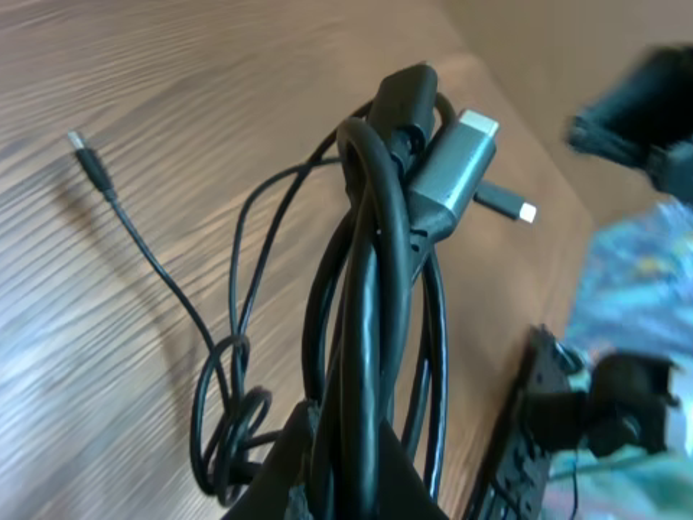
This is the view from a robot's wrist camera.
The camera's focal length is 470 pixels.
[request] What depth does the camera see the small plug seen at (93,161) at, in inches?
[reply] roughly 13 in
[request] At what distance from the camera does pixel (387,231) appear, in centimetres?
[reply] roughly 8 cm
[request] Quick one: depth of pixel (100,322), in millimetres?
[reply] roughly 319 mm
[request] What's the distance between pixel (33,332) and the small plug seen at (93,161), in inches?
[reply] roughly 5 in
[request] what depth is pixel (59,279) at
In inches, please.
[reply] roughly 12 in
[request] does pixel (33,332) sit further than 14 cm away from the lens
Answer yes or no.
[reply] yes
